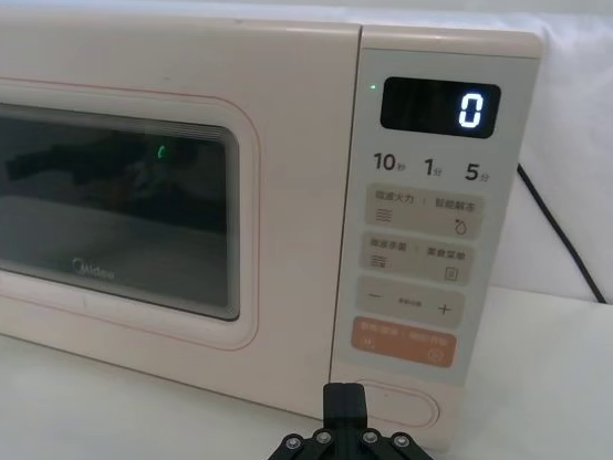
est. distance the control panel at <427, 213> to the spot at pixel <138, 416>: 23.8 cm
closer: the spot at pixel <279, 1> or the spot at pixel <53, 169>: the spot at pixel <53, 169>
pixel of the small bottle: small bottle not found
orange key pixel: <407, 343>
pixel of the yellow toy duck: can't see any yellow toy duck
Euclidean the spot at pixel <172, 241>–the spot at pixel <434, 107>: 17.7 cm
